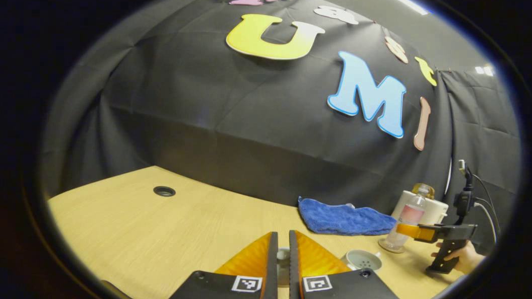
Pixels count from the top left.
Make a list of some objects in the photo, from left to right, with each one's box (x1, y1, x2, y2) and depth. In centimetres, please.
blue towel: [298, 196, 396, 236]; 39.5 cm
blue letter M: [327, 51, 406, 138]; 49.1 cm

